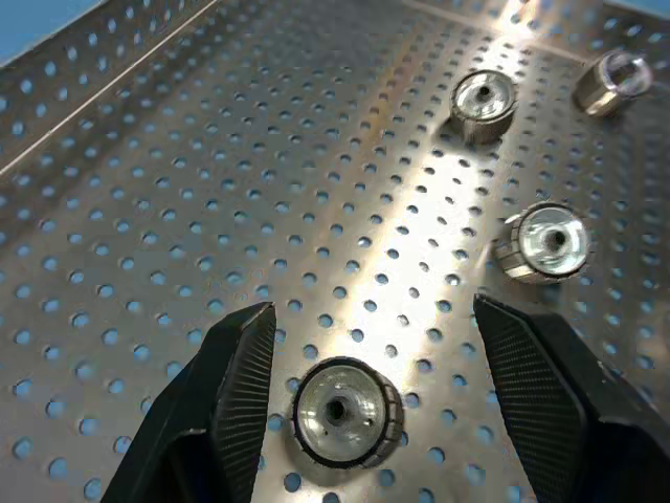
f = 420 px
> distance the metal rollers at (544,242) and point (479,205)
[centimeters] Format: JSON
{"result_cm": 4.4}
